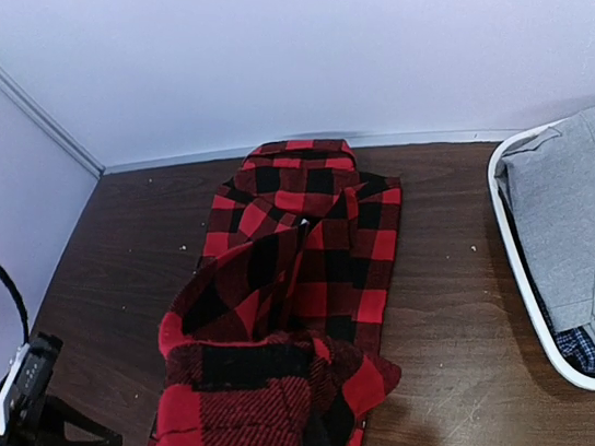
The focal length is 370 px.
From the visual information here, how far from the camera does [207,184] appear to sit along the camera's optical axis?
0.618m

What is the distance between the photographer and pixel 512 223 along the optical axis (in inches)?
12.10

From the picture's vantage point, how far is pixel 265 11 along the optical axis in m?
0.401

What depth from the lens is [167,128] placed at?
2.106 feet

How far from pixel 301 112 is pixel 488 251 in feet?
1.079

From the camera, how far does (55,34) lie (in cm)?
47.2

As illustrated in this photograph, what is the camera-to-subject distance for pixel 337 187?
484 mm

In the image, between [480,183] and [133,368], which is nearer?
[480,183]

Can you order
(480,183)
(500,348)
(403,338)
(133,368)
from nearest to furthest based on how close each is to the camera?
(500,348) < (403,338) < (480,183) < (133,368)

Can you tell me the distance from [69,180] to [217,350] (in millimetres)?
881

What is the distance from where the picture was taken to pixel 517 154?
286mm

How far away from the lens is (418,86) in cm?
44.8

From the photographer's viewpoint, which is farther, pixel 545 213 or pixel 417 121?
pixel 417 121

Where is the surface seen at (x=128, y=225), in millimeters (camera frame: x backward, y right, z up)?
(-645, -315, -5)

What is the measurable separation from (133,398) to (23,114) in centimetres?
65.2

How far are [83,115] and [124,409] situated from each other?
568 mm

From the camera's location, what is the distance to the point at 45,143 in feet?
2.315

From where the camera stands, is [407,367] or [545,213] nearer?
[545,213]

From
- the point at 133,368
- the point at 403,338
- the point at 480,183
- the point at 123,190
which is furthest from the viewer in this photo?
the point at 123,190

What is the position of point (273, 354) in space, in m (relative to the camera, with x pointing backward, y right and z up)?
(-0.084, -0.005, -0.031)

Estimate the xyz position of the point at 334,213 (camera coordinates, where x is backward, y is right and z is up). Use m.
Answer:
(-0.443, 0.044, 0.011)

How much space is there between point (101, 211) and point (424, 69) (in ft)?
2.196

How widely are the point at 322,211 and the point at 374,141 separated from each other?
0.462ft
